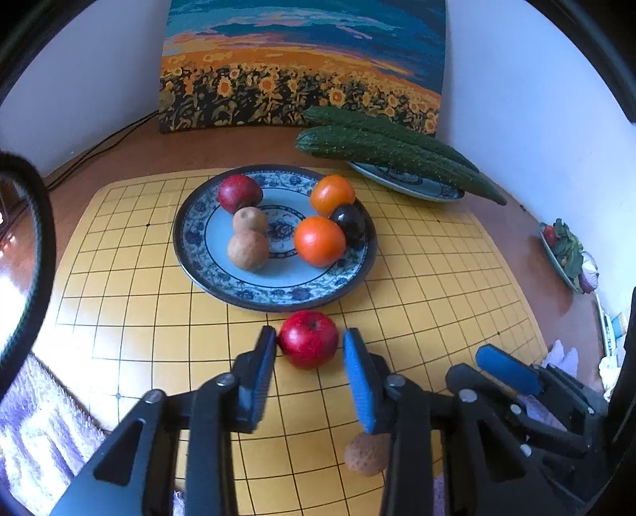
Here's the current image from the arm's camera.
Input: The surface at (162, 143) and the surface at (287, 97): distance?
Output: 7.6 inches.
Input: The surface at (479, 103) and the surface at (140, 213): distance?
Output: 23.6 inches.
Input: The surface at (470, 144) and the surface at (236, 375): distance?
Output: 23.0 inches.
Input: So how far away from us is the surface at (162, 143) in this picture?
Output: 10.2 inches.
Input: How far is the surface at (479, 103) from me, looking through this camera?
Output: 12.4 inches.
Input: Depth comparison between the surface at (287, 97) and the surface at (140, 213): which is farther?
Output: The surface at (287, 97).
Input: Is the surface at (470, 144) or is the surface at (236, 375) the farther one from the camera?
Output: The surface at (470, 144).
